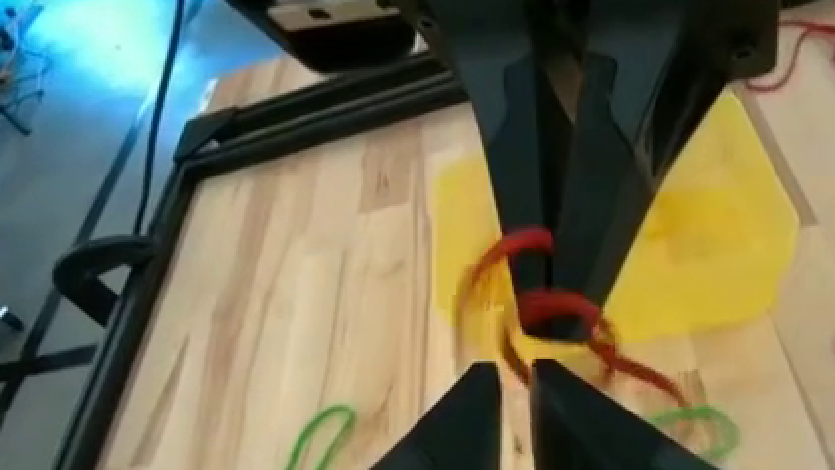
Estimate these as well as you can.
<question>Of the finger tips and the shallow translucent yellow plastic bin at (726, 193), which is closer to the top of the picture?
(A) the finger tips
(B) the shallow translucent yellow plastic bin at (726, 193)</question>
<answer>B</answer>
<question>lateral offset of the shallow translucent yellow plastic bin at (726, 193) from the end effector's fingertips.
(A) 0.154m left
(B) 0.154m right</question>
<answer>B</answer>
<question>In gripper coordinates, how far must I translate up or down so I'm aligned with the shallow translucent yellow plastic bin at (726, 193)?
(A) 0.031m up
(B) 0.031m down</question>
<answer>B</answer>
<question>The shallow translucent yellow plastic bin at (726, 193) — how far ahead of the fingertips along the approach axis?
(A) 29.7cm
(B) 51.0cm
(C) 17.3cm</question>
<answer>A</answer>
